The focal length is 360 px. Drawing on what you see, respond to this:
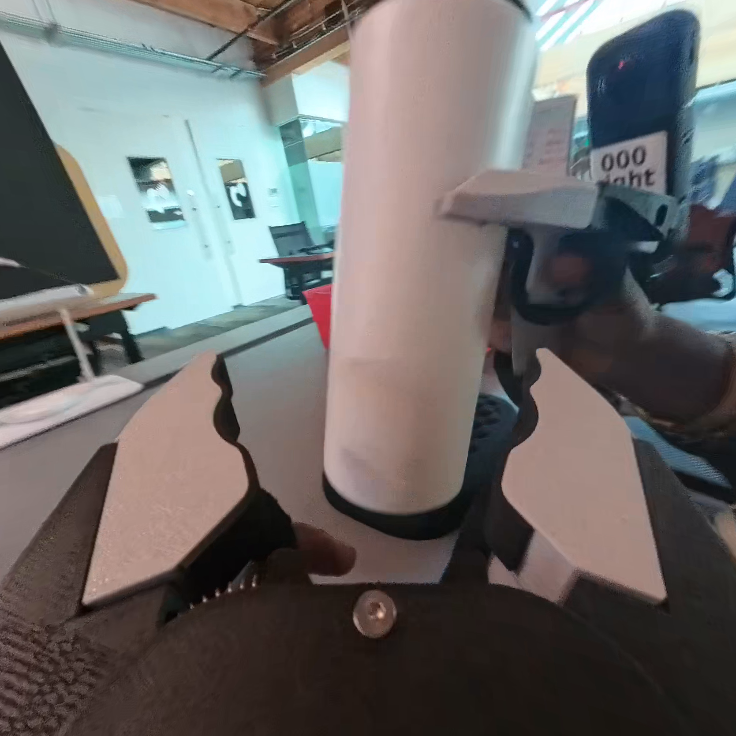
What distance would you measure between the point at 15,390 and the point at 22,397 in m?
0.040

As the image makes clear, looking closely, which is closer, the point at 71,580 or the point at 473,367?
the point at 71,580

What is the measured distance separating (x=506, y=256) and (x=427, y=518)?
0.161m

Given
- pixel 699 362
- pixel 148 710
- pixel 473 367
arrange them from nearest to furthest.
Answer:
pixel 148 710
pixel 473 367
pixel 699 362

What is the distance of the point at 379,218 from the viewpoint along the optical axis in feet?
0.414

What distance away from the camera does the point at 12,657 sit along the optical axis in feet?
0.164

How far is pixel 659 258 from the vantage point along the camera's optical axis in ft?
0.624

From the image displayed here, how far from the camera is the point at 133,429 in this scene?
88mm

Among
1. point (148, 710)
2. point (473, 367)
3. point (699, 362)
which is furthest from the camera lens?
point (699, 362)

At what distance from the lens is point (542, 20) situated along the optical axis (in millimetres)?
4611

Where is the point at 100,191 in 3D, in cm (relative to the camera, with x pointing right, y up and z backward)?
(-292.0, 193.9, -399.1)

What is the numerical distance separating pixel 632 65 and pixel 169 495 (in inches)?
10.15

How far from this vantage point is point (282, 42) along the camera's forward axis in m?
4.675

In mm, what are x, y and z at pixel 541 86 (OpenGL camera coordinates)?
(2411, 3893, -4853)

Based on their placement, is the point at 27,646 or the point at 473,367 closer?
the point at 27,646

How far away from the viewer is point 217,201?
494.0cm

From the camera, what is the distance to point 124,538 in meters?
0.064

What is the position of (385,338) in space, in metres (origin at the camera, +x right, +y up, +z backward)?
(0.007, 0.011, -0.137)

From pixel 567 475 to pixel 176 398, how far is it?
9.8cm

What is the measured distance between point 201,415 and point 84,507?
0.029m

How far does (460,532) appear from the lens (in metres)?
0.221

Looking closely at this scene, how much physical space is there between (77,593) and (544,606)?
0.231ft

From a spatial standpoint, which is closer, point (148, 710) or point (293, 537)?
point (148, 710)
